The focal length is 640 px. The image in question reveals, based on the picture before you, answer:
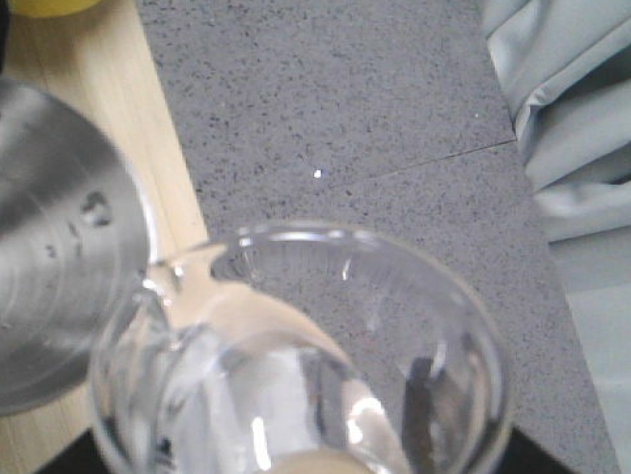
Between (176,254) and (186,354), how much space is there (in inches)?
0.59

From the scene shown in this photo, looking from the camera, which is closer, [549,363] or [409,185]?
[409,185]

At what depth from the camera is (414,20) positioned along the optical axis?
0.441 metres

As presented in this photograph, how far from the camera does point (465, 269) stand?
42.4 cm

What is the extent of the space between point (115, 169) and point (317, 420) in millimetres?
50

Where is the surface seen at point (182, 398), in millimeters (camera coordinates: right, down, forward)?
(-20, 24, 97)

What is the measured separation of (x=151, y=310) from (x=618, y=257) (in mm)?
486

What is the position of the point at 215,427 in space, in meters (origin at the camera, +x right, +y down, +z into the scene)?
(-0.015, 0.029, 0.097)

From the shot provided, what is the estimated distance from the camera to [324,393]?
10.0 centimetres

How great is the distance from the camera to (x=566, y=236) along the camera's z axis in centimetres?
50.0

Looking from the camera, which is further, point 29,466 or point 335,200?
point 335,200

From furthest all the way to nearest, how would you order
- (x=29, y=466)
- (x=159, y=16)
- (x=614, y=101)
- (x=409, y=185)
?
(x=614, y=101) → (x=409, y=185) → (x=159, y=16) → (x=29, y=466)

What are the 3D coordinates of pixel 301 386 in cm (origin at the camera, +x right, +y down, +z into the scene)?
(-0.2, 2.3, 10.0)

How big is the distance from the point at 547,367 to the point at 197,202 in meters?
0.316

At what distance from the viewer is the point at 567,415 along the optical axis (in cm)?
47.2

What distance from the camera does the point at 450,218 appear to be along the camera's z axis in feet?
1.391

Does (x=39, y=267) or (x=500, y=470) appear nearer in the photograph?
(x=500, y=470)

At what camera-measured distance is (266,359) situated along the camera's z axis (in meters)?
0.100

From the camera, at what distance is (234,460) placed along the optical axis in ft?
0.315

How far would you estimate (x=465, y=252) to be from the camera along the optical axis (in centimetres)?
42.8

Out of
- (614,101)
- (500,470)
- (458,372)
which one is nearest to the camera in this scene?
(500,470)

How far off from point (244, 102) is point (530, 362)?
10.92 inches

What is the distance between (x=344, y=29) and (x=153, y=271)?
1.057 feet
